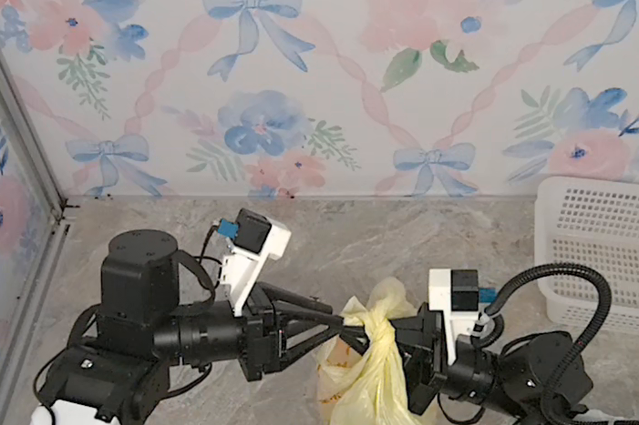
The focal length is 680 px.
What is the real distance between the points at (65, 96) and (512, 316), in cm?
80.2
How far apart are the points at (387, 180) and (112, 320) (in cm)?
76.1
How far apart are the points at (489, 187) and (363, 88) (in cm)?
32.5
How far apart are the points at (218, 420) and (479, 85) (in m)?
0.66
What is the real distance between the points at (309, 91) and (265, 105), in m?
0.08
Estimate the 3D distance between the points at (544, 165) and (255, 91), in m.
0.53
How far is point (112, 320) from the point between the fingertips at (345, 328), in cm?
22.6
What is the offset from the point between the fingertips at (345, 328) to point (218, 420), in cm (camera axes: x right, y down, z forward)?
-17.8, 15.4, 28.3
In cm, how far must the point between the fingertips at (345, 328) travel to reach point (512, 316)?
47.8
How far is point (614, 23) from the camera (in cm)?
101.0
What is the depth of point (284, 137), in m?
1.17
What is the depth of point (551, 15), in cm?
100.7
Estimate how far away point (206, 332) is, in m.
0.61
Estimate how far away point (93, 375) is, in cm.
53.7
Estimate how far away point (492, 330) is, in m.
0.69
